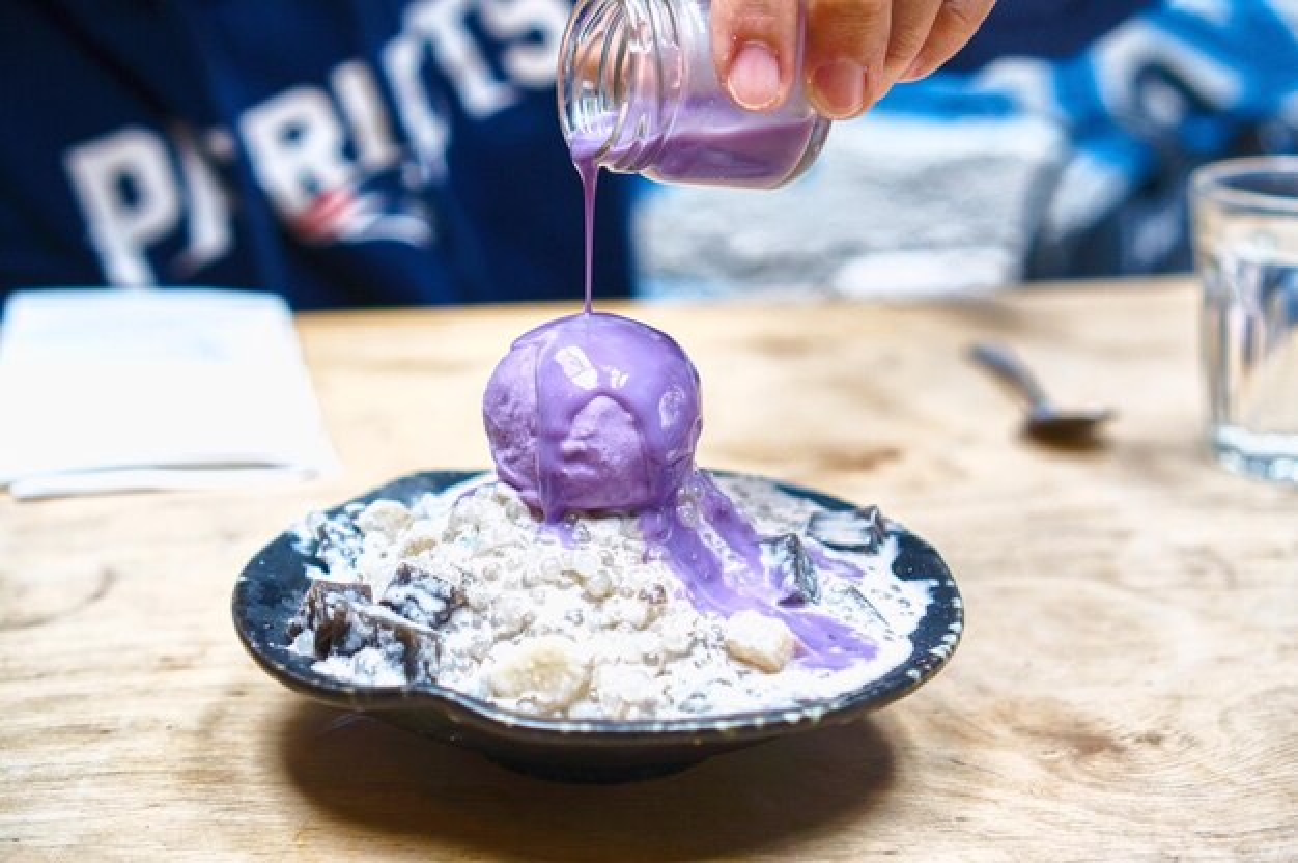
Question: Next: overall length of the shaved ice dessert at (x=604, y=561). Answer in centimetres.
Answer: Around 18.3 centimetres, longest side.

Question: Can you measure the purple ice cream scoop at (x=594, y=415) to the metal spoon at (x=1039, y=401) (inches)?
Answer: Somewhere around 12.9 inches.

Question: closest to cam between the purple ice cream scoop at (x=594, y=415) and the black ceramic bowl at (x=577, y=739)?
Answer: The nearer one is the black ceramic bowl.

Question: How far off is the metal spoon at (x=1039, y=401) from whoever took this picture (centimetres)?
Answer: Close to 95.9 centimetres.

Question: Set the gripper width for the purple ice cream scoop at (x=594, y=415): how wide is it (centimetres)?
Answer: It's about 5.9 centimetres across.

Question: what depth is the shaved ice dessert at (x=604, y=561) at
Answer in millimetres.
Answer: It's roughly 667 millimetres from the lens.

